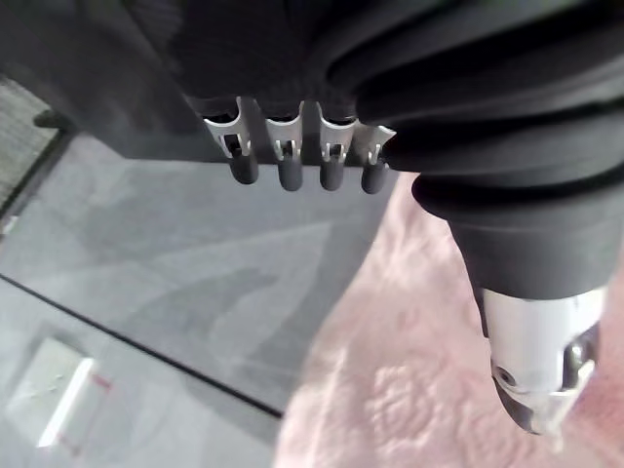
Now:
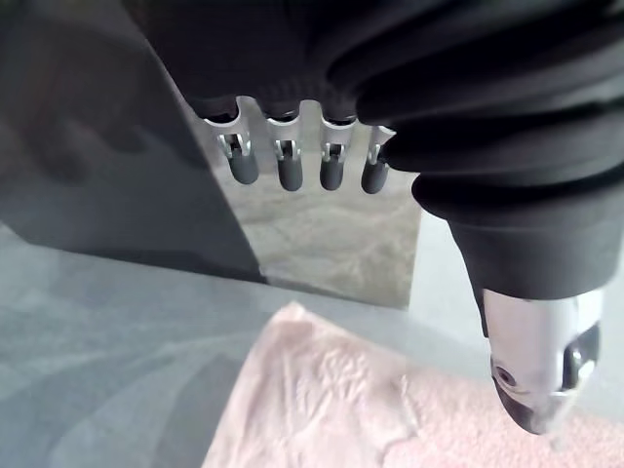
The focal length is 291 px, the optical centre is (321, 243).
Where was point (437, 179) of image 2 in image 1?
on the gripper
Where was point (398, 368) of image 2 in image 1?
hidden
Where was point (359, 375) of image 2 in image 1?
hidden
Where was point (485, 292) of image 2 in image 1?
on the gripper
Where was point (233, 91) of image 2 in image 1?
on the gripper
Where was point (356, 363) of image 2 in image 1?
hidden
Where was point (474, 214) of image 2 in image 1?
on the gripper
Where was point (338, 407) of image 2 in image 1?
hidden
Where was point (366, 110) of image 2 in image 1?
on the gripper
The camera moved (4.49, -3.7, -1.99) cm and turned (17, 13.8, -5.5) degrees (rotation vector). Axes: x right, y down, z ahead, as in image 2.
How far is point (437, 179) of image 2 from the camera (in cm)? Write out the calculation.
Match in image 1: it moves with the camera, so can't triangulate
Estimated depth ≈ 6.4 cm
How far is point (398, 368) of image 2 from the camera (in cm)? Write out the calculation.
Match in image 1: hidden, so can't triangulate
Estimated depth ≈ 21.6 cm
